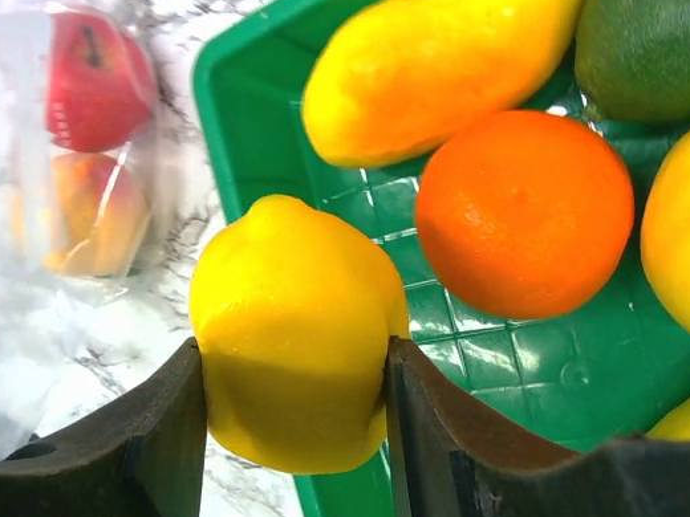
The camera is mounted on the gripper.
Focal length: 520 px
The distance between the lens and the spot at (686, 7) is 5.9 inches.
As the crow flies, the spot at (248, 379) to the spot at (307, 52) is 6.7 inches.
Of the spot at (459, 175) and the spot at (248, 379), the one with the larger depth is the spot at (459, 175).
Seen from the camera, of the spot at (300, 344) and the spot at (61, 261) the further one is the spot at (61, 261).
From where the picture was taken, the spot at (307, 52) is about 9.5 inches away.
In camera coordinates, the spot at (658, 145) has a depth of 8.1 inches.
Between the spot at (658, 145) and the spot at (61, 261), the distance is 11.9 inches.
The spot at (459, 175) lies at a distance from the spot at (686, 7) of about 3.0 inches.
